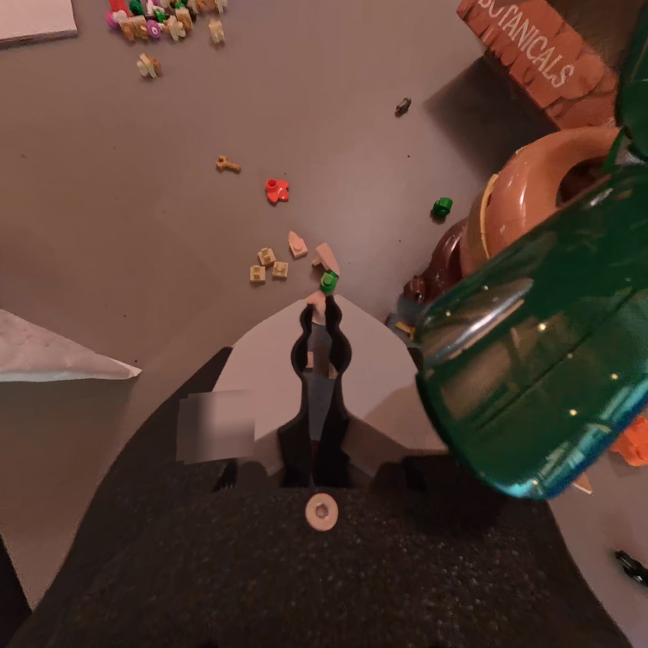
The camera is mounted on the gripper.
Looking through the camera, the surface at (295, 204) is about 6.4 inches away.
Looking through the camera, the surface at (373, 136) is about 6.9 inches away.
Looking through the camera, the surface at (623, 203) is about 1.9 inches away.
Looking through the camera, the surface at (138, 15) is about 7.2 inches away.
